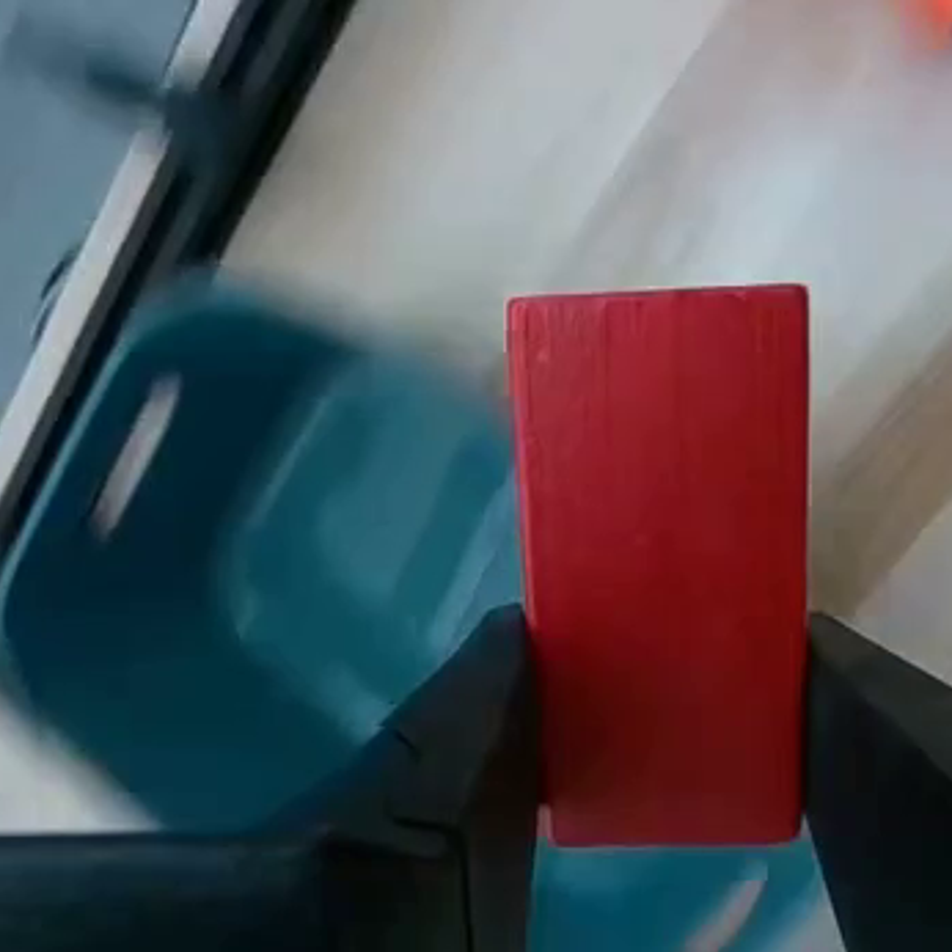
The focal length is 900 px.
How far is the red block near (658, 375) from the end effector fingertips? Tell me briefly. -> It measures 1.5 in.
